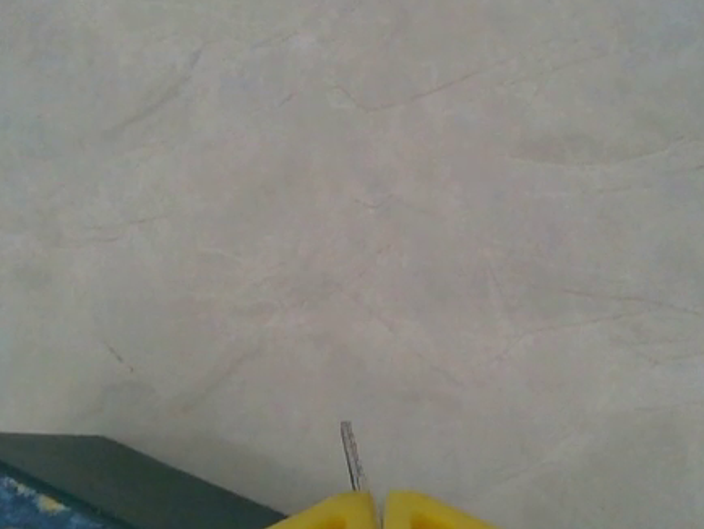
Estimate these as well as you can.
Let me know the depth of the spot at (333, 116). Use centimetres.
Close to 25 centimetres.
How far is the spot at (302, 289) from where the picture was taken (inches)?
The depth is 9 inches.
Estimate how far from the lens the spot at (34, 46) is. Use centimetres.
Looks like 34 centimetres.
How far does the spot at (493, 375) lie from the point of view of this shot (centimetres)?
20 centimetres from the camera.
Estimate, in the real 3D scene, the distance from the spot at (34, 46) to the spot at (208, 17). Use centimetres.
That's roughly 11 centimetres.
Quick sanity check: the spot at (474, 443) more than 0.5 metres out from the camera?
Nope.
